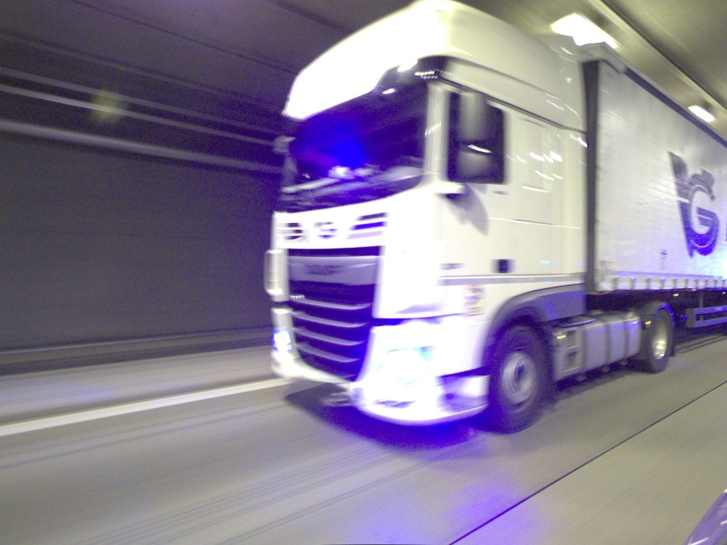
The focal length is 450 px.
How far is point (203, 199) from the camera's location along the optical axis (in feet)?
30.2

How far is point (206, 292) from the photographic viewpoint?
30.2ft

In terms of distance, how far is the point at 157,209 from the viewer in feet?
28.4

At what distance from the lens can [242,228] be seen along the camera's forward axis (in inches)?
382

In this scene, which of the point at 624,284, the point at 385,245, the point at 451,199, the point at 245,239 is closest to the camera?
the point at 451,199

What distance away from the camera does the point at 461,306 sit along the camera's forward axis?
3.67 meters

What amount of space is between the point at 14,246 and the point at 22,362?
189 centimetres

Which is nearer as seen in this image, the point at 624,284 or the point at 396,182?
the point at 396,182

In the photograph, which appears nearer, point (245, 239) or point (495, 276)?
point (495, 276)

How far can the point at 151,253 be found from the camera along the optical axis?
857cm

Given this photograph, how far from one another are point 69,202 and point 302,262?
497cm

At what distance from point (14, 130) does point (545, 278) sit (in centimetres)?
793

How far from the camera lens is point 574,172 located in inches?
191

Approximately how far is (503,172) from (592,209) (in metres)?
1.76

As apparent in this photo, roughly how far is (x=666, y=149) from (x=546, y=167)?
10.9 feet

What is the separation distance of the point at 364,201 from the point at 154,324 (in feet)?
19.3

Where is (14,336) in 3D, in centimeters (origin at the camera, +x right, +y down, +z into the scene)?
(-550, 97, 731)

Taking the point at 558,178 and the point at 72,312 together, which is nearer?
the point at 558,178

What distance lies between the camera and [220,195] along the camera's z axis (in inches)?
371

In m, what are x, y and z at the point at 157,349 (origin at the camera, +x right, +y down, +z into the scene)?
(-3.45, 1.24, 7.70)

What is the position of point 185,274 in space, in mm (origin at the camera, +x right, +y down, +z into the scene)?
(-3478, 40, 8952)

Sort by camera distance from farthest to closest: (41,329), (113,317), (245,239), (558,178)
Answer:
(245,239) → (113,317) → (41,329) → (558,178)

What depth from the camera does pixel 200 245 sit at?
9143 millimetres
